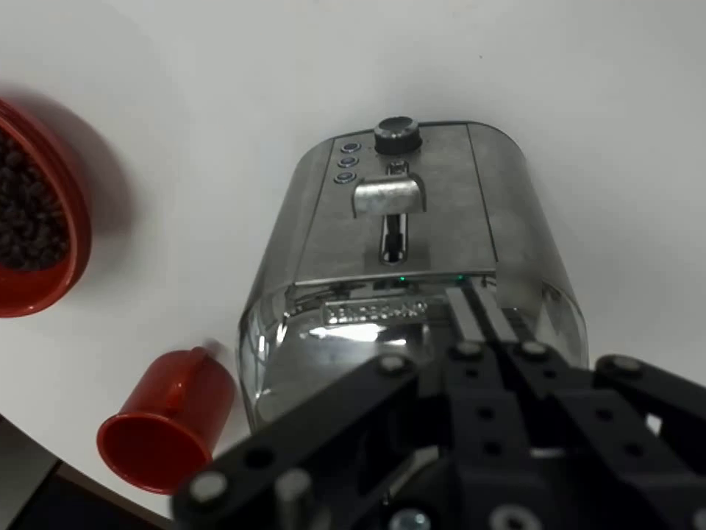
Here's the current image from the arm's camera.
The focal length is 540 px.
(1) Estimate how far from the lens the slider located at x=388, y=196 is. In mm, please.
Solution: Around 223 mm.
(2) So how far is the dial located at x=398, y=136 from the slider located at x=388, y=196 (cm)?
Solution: ~7.0 cm
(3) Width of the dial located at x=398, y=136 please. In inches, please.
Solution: I'd say 0.9 in.
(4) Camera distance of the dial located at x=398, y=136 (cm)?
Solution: Somewhere near 28.0 cm.
